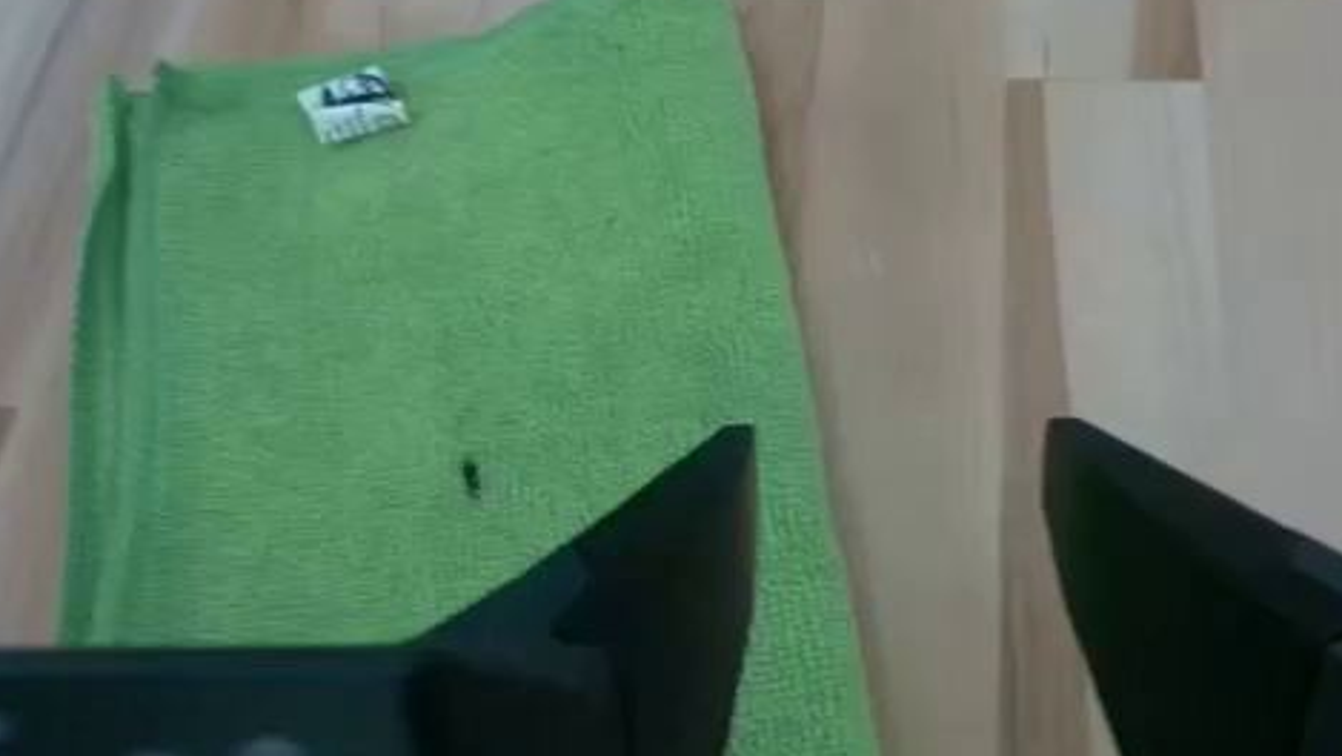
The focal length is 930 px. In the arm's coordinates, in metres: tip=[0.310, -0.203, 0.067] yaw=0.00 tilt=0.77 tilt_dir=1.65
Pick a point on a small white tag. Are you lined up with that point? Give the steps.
Small white tag: pixel (353, 107)
Where the gripper would land if it went straight down: (894, 554)
Error right in the picture: about -0.120 m
Error up in the picture: about 0.101 m
Picture right, in the arm's axes = (cos(yaw), sin(yaw)) = (cos(0.00), sin(0.00)) = (1.000, 0.000)
Picture up, in the arm's axes = (-sin(yaw), cos(yaw)) = (0.000, 1.000)
Move = error right * picture right + error up * picture up = -0.120 * (1.000, 0.000) + 0.101 * (0.000, 1.000) = (-0.120, 0.101) m
Goal = tip + move = (0.310, -0.203) + (-0.120, 0.101) = (0.190, -0.102) m
Distance to move = sqrt((-0.120)^2 + 0.101^2) = 0.157 m
Lined up (within 0.02 m)? 0.157 >= 0.02, so no
